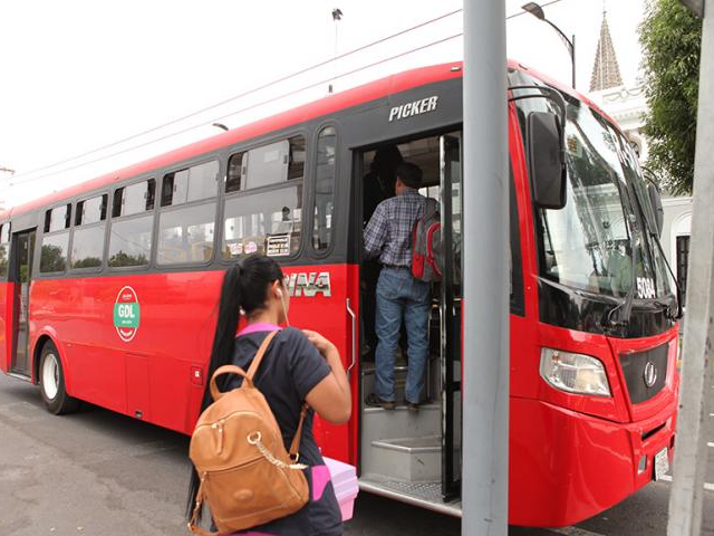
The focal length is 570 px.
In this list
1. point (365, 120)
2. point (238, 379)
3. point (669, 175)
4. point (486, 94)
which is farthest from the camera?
point (669, 175)

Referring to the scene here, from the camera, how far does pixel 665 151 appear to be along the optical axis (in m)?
12.9

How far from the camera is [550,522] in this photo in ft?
9.99

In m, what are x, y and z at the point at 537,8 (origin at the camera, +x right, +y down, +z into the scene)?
(2.75, -3.96, 8.69)

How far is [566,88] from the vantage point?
393 cm

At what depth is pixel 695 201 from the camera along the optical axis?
1875 mm

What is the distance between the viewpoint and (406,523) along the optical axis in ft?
13.9

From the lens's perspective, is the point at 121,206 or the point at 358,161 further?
the point at 121,206

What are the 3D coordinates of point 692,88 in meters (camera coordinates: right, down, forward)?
(6.58, -3.52, 11.22)

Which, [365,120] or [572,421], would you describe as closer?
[572,421]

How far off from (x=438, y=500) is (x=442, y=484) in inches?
3.9

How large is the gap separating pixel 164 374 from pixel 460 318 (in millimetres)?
3328

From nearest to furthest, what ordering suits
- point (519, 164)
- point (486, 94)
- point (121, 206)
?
1. point (486, 94)
2. point (519, 164)
3. point (121, 206)

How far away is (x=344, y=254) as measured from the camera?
13.5 feet

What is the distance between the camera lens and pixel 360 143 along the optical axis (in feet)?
13.6

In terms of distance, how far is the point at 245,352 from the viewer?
6.73ft

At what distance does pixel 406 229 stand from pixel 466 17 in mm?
1664

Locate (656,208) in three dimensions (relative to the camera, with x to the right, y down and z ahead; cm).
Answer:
(236, -47, 450)

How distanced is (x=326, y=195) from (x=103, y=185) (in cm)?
408

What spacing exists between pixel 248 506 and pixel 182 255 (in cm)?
414

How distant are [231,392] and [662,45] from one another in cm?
1290

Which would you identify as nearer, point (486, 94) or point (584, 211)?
point (486, 94)

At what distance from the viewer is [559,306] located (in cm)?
317
